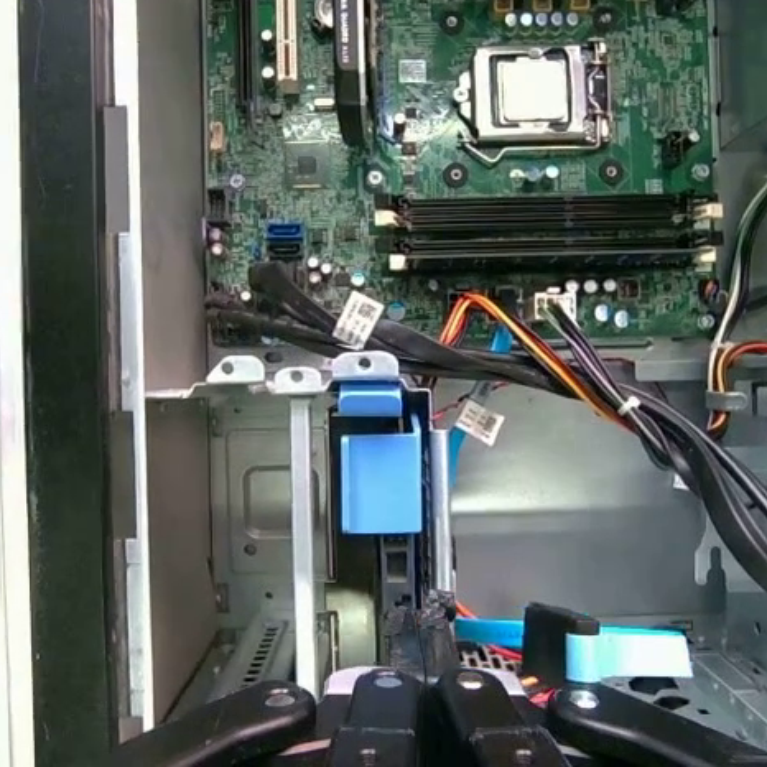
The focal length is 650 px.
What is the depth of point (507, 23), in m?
0.308
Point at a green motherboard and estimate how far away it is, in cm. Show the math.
Location: (283, 165)
Edge pixels: (208, 158), (713, 158)
Span in the image = 713 - 208 = 505 px
Physical span ≈ 24.3 cm
Depth = focal length × physical span / span in the image = 650 × 24.3 / 505 = 31.3 cm
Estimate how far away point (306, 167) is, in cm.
31.1
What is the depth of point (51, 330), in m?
0.153
